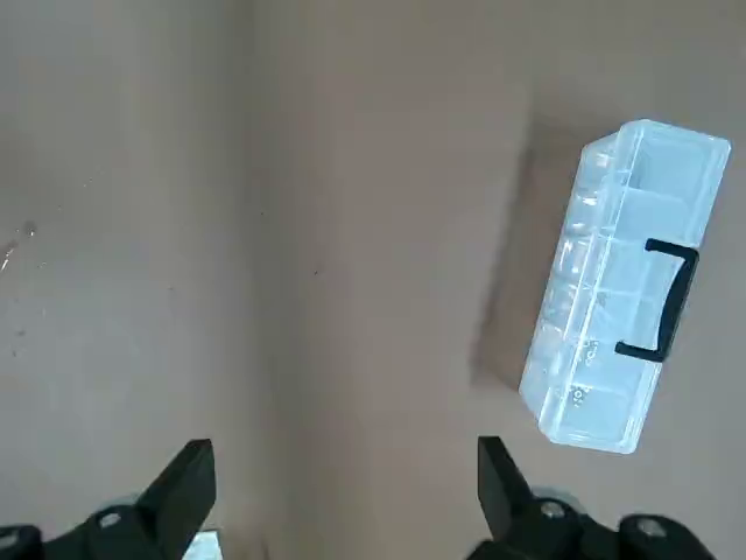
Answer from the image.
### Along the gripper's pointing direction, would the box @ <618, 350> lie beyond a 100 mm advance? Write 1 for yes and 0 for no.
1

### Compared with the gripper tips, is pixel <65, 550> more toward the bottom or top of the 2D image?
bottom

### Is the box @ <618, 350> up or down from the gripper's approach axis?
down

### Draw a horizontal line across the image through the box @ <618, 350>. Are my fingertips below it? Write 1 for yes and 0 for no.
1

